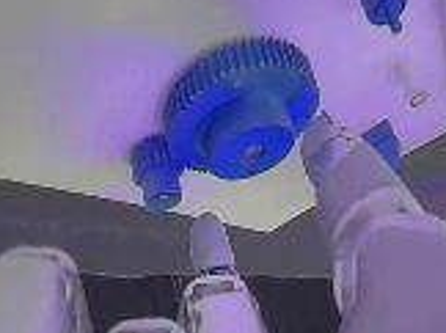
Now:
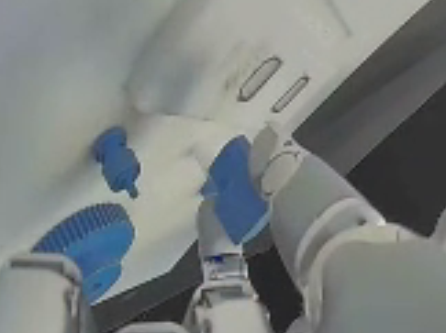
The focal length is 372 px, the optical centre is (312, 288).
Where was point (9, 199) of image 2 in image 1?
out of view
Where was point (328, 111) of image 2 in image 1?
out of view
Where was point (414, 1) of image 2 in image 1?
out of view
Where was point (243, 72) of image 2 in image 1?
out of view
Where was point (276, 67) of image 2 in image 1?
out of view
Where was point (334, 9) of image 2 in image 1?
out of view
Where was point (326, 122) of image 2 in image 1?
out of view
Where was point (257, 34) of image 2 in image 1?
out of view
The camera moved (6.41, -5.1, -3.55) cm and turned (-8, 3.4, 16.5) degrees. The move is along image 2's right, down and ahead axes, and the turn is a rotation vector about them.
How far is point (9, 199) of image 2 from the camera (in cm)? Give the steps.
Match in image 1: out of view, so can't triangulate
Estimated depth ~ 10.1 cm
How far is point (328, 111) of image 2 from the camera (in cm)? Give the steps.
Match in image 1: out of view, so can't triangulate
Estimated depth ~ 28.7 cm
